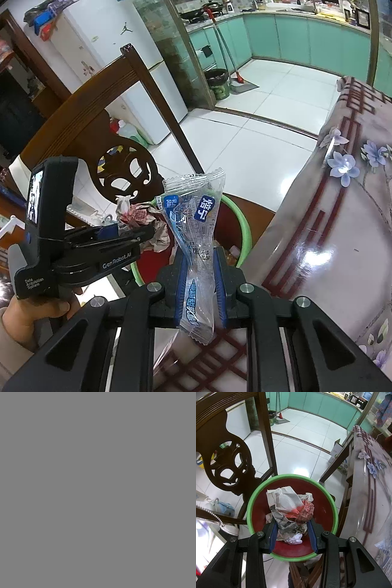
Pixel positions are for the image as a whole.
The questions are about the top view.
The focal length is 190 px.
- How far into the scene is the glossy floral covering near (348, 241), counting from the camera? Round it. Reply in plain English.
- The glossy floral covering near (348, 241) lies at roughly 17 centimeters from the camera.
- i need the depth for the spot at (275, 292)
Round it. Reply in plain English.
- The spot at (275, 292) sits 18 centimeters from the camera.
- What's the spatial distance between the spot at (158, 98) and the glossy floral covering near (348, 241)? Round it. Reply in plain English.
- The spot at (158, 98) and the glossy floral covering near (348, 241) are 46 centimeters apart.
